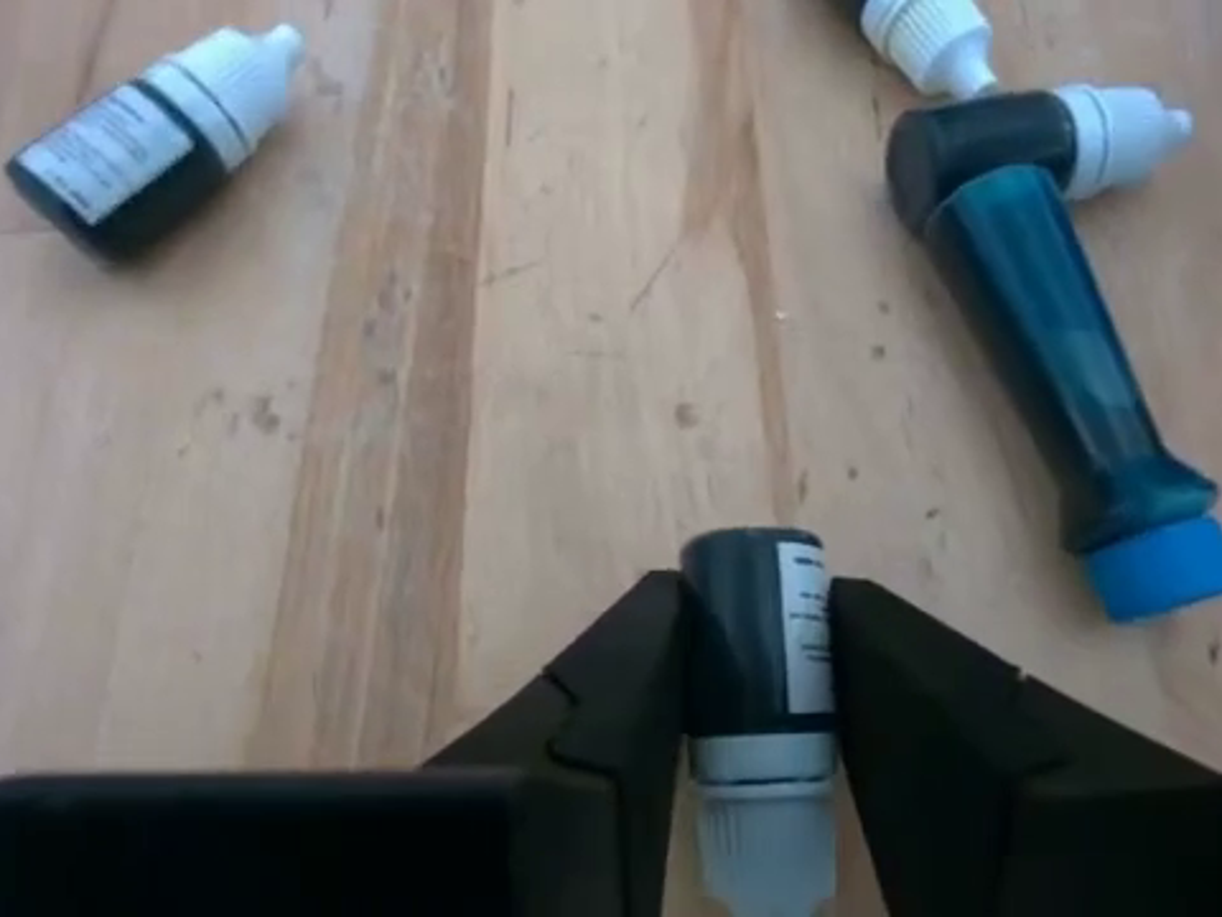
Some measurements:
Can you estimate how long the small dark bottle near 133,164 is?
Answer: 1.9 inches
